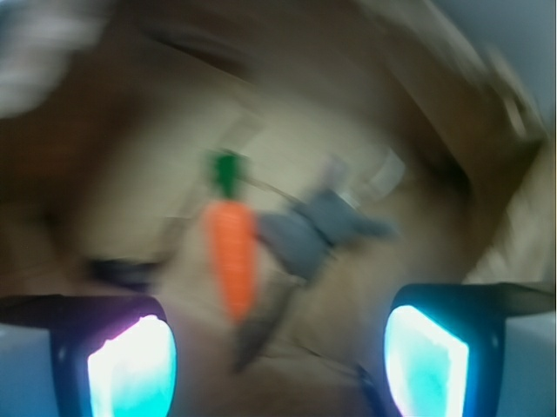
Q: Estimate the camera's range to the point at (165, 194). Answer in centimeters. Answer in a sentence.
A: The point at (165, 194) sits 18.6 cm from the camera.
Q: How far is the point at (408, 251) from me, looking through this camera, in centimeters? Answer in a sentence.
A: The z-distance from the camera to the point at (408, 251) is 18.8 cm.
Q: how far between the point at (362, 304) and the point at (13, 273)
Answer in centimeters. Answer in a sentence.
A: Going straight from the point at (362, 304) to the point at (13, 273) covers 23.5 cm.
